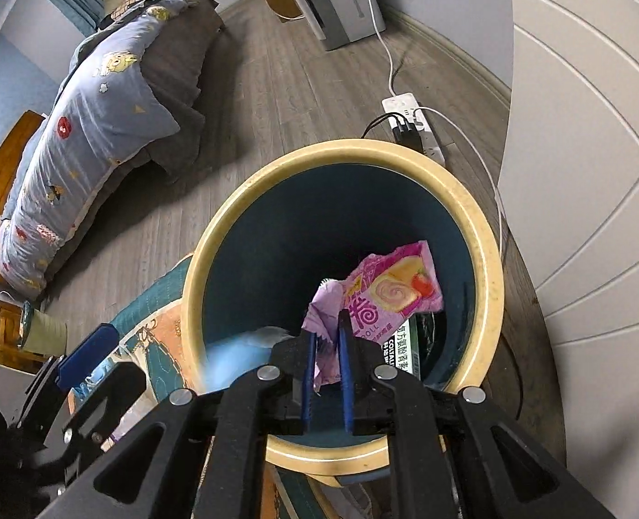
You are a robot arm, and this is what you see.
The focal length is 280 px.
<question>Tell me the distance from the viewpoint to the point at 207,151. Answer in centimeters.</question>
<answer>81.1cm.</answer>
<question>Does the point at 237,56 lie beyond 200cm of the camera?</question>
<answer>Nope.</answer>
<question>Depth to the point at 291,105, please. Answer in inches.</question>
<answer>28.3in.</answer>
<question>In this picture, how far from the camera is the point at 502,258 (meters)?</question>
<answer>0.370m.</answer>
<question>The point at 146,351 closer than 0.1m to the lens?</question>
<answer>Nope.</answer>
